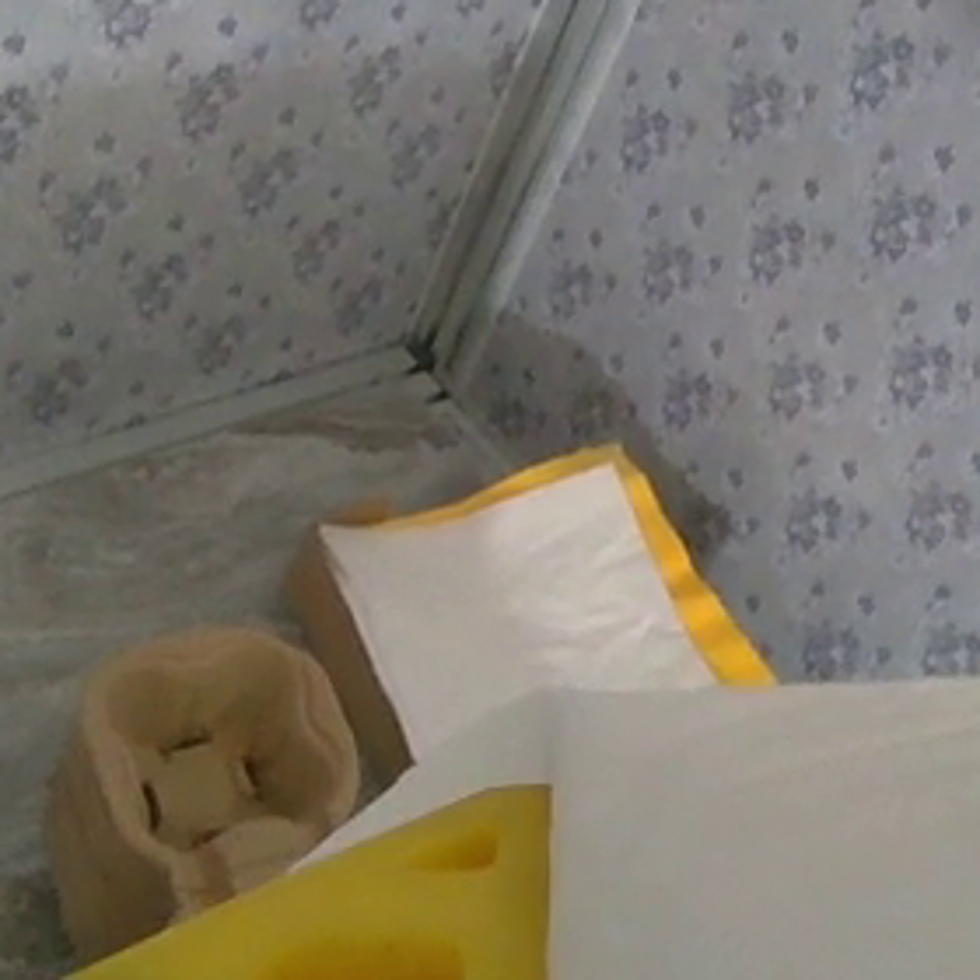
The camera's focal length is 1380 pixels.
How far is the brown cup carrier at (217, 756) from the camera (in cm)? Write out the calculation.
Actual size: about 12.6 cm
Opposite edges: (49, 834), (335, 702)
Size in the image = sqrt((335 - 49)^2 + (834 - 702)^2) = 315 px
Depth = focal length * actual size / size in the image = 1380 * 12.6 / 315 = 55.2 cm
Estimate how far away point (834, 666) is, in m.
0.883
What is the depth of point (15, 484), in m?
0.793
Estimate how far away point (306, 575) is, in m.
0.775
